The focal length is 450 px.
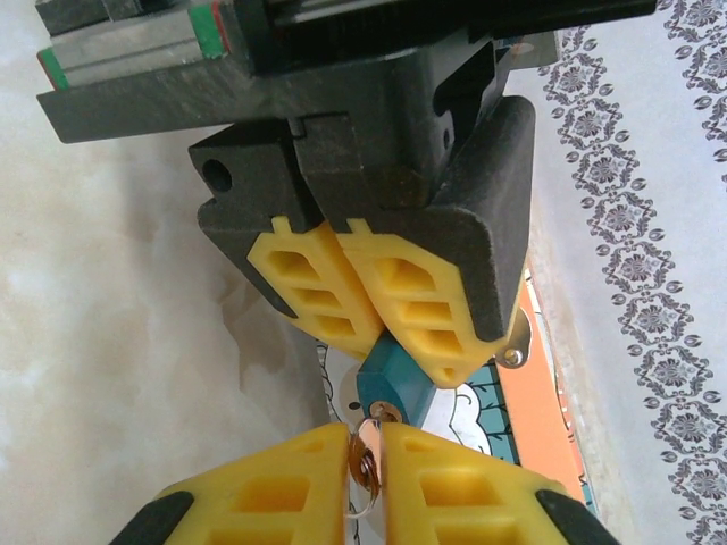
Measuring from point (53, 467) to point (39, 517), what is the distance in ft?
0.039

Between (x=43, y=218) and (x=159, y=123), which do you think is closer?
(x=159, y=123)

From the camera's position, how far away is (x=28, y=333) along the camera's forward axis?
0.411 feet

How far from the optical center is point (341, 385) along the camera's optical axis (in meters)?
0.151

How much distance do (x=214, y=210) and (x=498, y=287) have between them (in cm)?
5.3

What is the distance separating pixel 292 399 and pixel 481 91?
0.147m

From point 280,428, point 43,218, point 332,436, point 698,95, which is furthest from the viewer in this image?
point 698,95

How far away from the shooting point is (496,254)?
67 millimetres

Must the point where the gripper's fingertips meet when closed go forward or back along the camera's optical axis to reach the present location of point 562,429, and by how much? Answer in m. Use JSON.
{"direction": "forward", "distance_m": 0.029}

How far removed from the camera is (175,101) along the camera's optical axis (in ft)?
0.212

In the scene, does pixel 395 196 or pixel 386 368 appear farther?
pixel 386 368

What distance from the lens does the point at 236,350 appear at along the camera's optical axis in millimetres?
174

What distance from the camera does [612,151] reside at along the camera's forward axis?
1.688ft

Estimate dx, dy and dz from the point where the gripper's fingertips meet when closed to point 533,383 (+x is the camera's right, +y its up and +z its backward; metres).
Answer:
(0.047, 0.006, -0.032)

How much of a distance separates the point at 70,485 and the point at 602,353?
0.542m

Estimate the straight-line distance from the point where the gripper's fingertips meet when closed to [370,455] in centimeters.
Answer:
0.3

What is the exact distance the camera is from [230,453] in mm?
160

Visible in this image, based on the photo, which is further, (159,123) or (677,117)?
(677,117)

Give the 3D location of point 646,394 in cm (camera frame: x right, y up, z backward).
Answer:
(31.8, -13.2, -49.7)

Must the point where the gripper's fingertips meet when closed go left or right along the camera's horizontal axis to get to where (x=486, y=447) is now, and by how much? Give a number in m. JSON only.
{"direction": "right", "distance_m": 0.035}

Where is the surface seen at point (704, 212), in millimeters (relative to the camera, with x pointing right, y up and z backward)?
(357, 68, -463)

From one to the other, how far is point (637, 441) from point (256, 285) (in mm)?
556

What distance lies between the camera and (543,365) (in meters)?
0.125

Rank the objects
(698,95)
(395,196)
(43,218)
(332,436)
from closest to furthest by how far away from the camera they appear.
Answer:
(395,196) < (332,436) < (43,218) < (698,95)

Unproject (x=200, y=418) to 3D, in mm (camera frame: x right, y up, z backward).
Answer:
(-57, -49, -155)

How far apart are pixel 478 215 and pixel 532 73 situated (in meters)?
0.601

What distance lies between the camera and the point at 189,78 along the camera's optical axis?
6.1 centimetres
